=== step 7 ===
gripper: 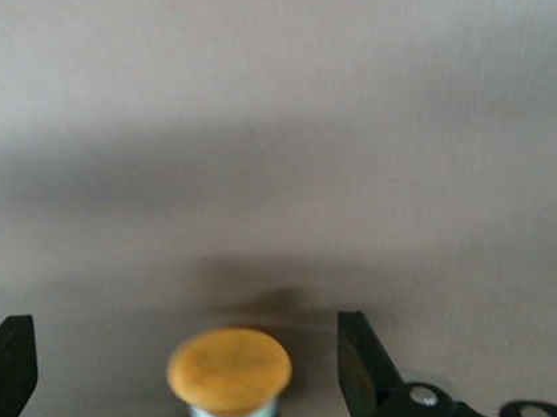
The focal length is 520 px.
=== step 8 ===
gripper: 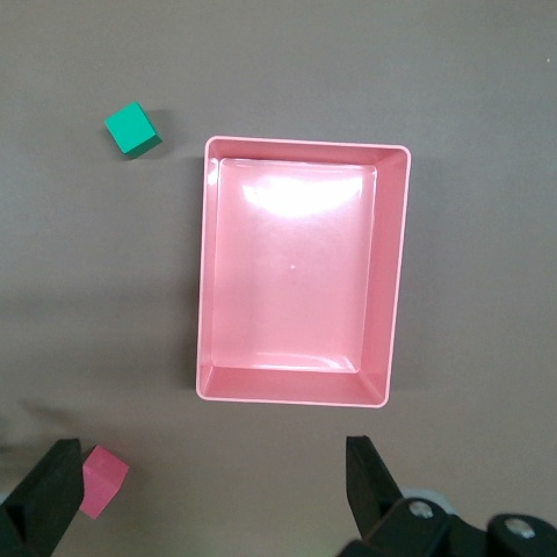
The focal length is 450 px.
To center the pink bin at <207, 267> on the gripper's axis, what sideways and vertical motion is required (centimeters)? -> Needs 3.5 centimetres to the left and 2.6 centimetres up to point at the pink bin at <207, 267>.
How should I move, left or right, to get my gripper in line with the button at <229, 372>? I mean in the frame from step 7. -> Right.
